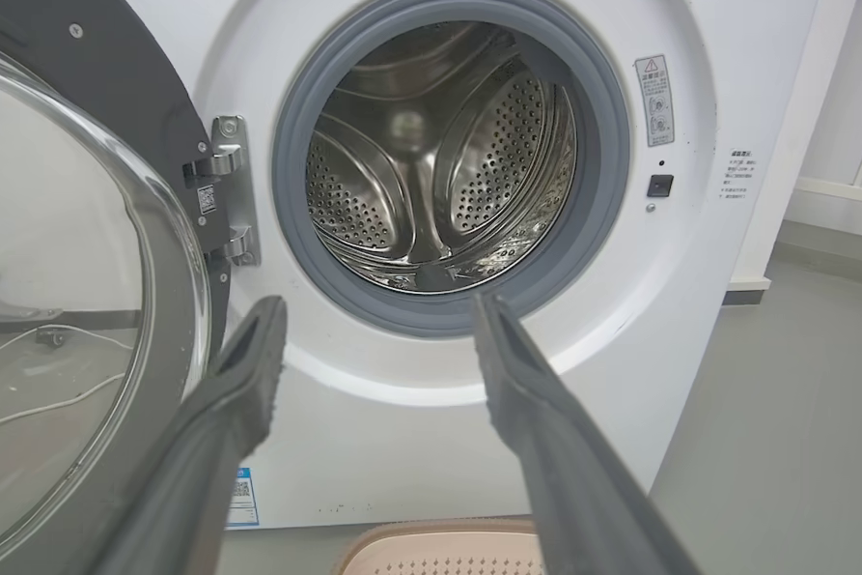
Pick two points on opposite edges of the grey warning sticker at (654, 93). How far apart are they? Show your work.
True size ≈ 8.0 cm
Edge pixels: (649, 57), (663, 144)
Apparent size = √((663 − 649)² + (144 − 57)²) = 88 px
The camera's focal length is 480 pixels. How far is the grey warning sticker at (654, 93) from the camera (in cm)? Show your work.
Depth = focal length × true size ÷ apparent size = 480 × 8.0 ÷ 88 = 43.6 cm
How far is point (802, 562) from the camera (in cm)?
60.3
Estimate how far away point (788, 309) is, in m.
1.175
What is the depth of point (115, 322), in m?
0.315
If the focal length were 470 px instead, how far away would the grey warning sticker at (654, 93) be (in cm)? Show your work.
Depth = focal length × true size ÷ apparent size = 470 × 8.0 ÷ 88 = 42.7 cm
